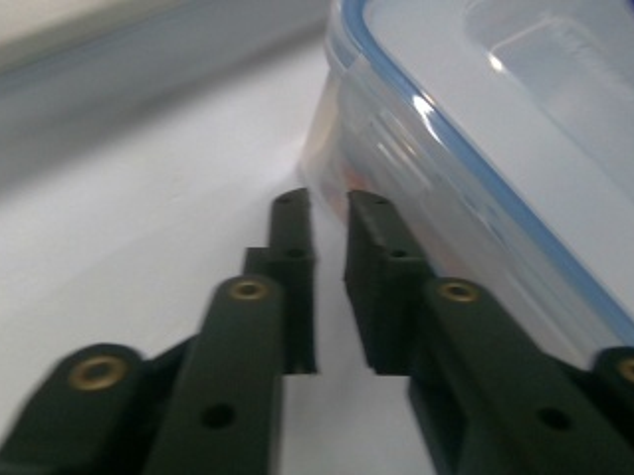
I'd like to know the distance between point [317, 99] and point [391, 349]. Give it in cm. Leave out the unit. 11.5
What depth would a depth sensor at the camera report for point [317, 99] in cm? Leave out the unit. 17.0
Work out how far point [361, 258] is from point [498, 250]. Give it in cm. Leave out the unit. 5.0
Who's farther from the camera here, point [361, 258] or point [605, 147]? point [605, 147]
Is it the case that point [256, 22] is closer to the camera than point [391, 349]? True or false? false
